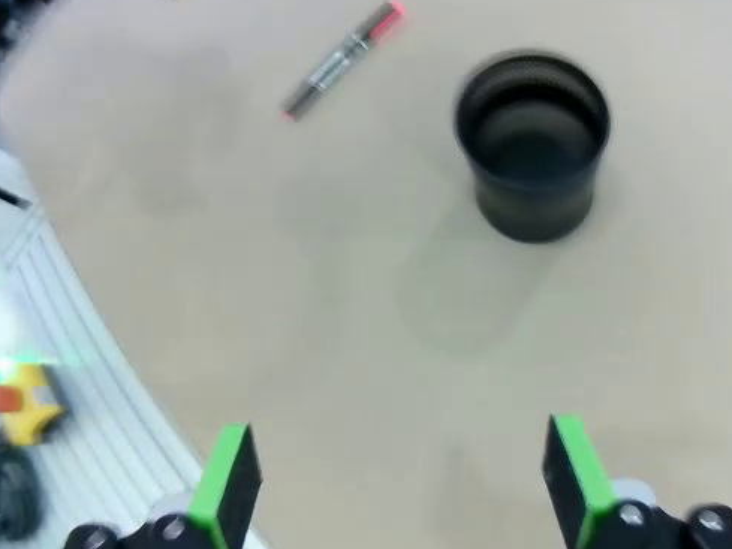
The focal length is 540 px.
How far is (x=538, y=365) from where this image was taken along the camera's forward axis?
33.3 centimetres

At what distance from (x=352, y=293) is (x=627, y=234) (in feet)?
0.638

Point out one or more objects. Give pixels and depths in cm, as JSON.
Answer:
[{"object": "pen holder", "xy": [532, 141], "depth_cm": 31.1}]

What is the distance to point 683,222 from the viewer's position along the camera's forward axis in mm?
322

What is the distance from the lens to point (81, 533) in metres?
0.089

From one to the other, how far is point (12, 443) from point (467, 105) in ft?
2.343

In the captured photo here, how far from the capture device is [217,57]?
0.469 metres

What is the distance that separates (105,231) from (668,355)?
474 mm

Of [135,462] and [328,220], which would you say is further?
[135,462]

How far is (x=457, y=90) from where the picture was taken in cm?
39.1

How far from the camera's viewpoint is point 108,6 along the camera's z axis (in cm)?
54.9

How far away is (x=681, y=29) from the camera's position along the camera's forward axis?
34.8 cm

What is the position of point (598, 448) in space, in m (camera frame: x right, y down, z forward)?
(0.146, 0.110, 0.310)

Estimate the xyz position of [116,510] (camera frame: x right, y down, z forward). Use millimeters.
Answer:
(-300, 279, 556)

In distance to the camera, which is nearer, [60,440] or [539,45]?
[539,45]

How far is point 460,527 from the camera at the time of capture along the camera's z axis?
12.78 inches

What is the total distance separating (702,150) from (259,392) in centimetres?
36.7

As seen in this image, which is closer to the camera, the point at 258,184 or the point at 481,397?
the point at 481,397
